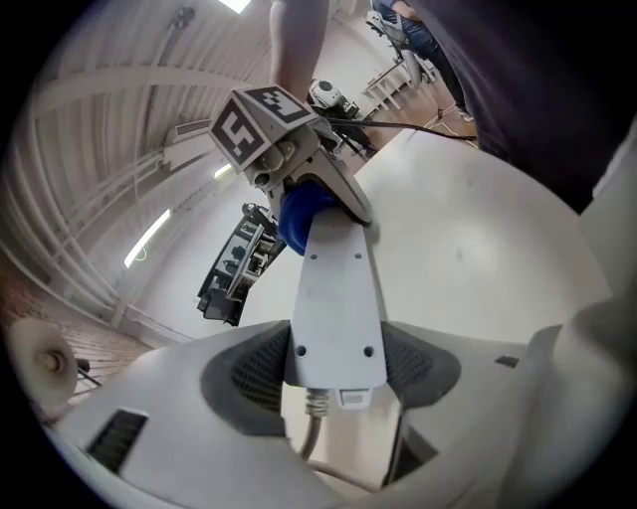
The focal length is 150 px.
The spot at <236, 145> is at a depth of 11.4 centimetres.
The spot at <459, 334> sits 6.9 centimetres from the camera.
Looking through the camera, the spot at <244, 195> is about 473.2 centimetres away.
